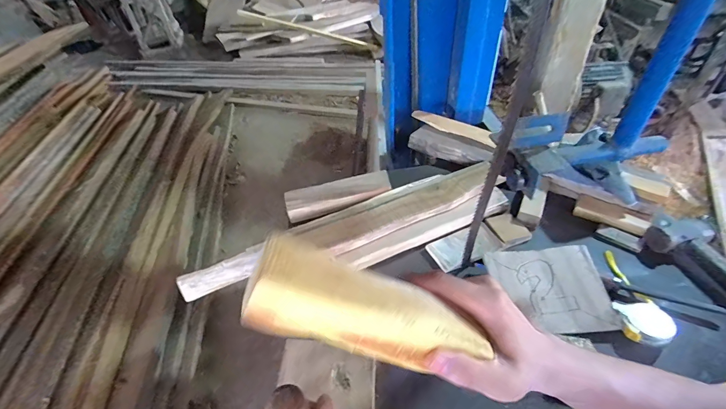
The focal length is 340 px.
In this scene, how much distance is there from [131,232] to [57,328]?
1.335 ft

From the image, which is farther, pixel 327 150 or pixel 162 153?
pixel 327 150

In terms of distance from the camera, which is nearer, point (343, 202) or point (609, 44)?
point (343, 202)

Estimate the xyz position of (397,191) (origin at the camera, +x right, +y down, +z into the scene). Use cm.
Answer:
(7.5, -2.8, 75.4)

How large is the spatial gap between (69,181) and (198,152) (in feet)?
2.333

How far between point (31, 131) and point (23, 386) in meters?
0.866

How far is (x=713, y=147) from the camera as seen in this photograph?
1.645 m

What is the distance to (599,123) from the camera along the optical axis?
1.494m

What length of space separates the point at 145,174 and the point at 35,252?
53.1 cm

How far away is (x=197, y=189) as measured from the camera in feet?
5.681

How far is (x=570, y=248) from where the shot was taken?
24.00 inches

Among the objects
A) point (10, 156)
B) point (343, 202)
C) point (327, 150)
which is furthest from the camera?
point (327, 150)

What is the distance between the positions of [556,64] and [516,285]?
100.2 cm

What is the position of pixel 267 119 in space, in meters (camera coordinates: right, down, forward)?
(-0.671, -0.596, 2.411)

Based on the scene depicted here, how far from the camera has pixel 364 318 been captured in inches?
8.74

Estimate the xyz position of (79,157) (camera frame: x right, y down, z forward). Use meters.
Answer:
(-1.046, -0.173, 1.267)

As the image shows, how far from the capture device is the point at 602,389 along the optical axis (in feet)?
0.945

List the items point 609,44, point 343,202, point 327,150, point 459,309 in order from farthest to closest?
point 327,150 → point 609,44 → point 343,202 → point 459,309

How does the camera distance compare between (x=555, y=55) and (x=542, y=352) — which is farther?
(x=555, y=55)

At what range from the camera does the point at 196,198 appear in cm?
168.9

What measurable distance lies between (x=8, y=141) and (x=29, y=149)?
56mm

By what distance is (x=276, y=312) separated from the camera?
207 mm

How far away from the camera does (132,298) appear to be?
3.899 feet
